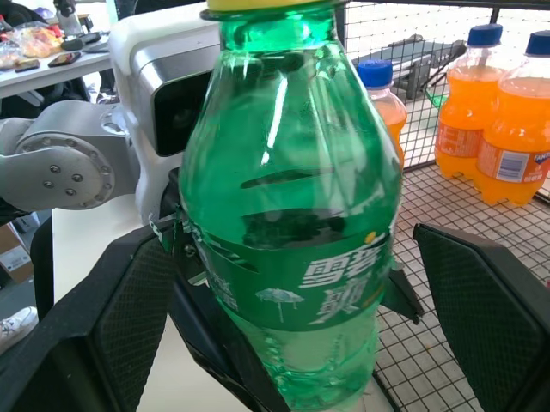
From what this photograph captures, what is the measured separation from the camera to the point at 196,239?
98 mm

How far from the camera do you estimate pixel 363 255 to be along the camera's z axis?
86 mm

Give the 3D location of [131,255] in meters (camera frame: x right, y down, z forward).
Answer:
(-0.029, 0.010, 0.071)

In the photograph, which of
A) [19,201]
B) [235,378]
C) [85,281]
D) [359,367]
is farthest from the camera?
[19,201]

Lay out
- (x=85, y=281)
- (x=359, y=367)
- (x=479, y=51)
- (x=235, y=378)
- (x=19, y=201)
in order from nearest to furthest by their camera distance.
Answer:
(x=85, y=281) < (x=235, y=378) < (x=359, y=367) < (x=19, y=201) < (x=479, y=51)

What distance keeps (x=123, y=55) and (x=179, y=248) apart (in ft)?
0.207

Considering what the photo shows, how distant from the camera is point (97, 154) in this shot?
0.193 m

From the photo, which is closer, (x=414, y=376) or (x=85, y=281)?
(x=85, y=281)

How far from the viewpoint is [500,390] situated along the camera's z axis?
2.57 inches

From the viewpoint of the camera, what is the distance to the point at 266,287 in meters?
0.087

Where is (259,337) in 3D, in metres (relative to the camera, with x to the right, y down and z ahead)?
(-0.004, 0.040, 0.103)

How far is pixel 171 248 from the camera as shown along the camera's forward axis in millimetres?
89

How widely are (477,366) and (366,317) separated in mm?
37

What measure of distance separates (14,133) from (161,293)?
0.192m

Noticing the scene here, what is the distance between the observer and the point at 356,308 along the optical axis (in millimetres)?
99

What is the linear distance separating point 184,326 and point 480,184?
1.133 ft

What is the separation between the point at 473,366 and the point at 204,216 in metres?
0.071

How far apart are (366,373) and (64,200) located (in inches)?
7.75

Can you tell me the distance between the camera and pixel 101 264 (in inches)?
2.72

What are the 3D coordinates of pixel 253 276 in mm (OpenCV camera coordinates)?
(-4, 18, 87)

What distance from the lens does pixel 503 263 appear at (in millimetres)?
68

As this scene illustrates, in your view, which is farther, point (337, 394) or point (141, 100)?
point (337, 394)

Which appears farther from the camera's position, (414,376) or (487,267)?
(414,376)
